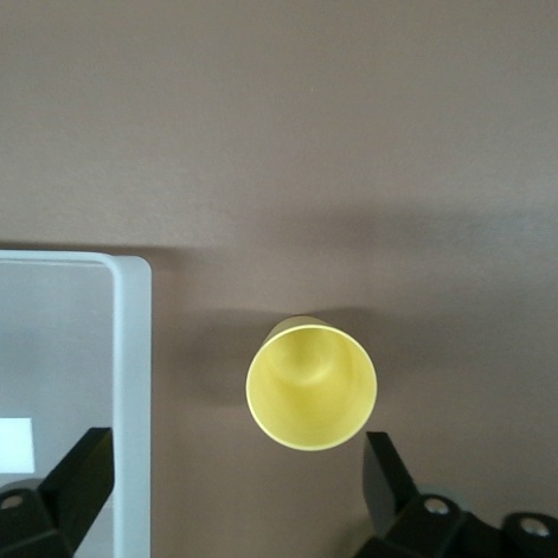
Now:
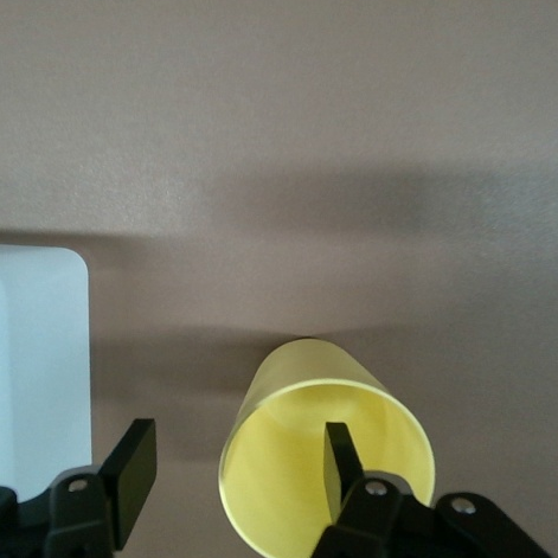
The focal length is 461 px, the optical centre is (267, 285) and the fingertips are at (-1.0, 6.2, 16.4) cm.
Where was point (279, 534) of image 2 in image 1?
[282, 429]
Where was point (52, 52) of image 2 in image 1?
[131, 128]
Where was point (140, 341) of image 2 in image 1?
[185, 319]
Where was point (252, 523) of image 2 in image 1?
[265, 420]
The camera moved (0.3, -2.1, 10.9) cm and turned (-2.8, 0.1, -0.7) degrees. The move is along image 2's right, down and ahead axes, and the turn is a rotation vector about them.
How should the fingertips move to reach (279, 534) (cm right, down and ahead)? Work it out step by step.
Same point in image 1: (282, 429)
Lens distortion: small
Without the rotation = (282, 429) rotated by (2.8, -0.1, 0.7) degrees = (279, 405)
Shift in y = 405 - 534 = -129 px
Pixels from centre = 405 - 285 = 120 px
Depth = (focal length * move down - pixels from centre * move ahead) / shift = (461 * (-2.1) - 120 * 10.9) / (-129) = (-968.1 - 1308) / (-129) = -2276.1 / (-129) = 17.6 cm
Right of the camera: about 0.4 cm
Down from the camera: about 9.6 cm
From the fingertips = (right, down, depth) - fingertips = (0.4, 9.6, 17.6) - (-1.0, 6.2, 16.4) = (1.4, 3.4, 1.2) cm
Would the fingertips close on that exact spot? no
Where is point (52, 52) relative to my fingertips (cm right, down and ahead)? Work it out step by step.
Same point in image 1: (131, 128)
Lens distortion: small
Without the rotation = (131, 128) rotated by (2.8, -0.1, 0.7) degrees = (130, 101)
Shift in x = 130 - 52 = 78 px
Pixels from centre = 130 - 267 = -137 px
Depth = (focal length * move right - pixels from centre * move ahead) / shift = (461 * 0.3 - (-137) * 10.9) / 78 = (138.3 - (-1493.3)) / 78 = 1631.6 / 78 = 20.9 cm
Right of the camera: about -9.9 cm
Down from the camera: about -10.7 cm
From the fingertips = (right, down, depth) - fingertips = (-9.9, -10.7, 20.9) - (-1.0, 6.2, 16.4) = (-8.9, -16.9, 4.5) cm
Would the fingertips close on that exact spot? no
